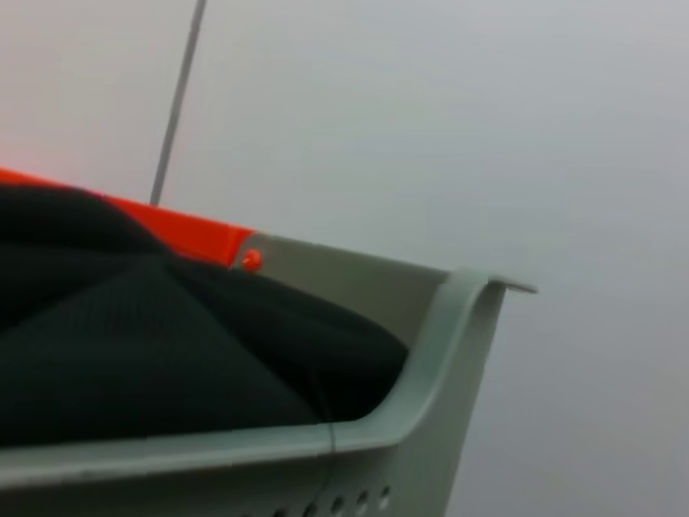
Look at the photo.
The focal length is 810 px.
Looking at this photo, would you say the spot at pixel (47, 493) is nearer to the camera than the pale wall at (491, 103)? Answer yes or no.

yes

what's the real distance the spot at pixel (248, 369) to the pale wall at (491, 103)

Straight line: 33.8 cm.

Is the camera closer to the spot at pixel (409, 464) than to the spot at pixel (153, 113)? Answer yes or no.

yes

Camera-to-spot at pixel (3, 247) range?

Depth: 11.9 cm.

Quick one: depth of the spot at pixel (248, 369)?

About 12.9 cm.

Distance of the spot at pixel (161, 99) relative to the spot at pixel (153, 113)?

I'd say 0.8 cm.

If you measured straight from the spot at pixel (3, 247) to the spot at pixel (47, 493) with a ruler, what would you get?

Around 4.0 cm, point to point.

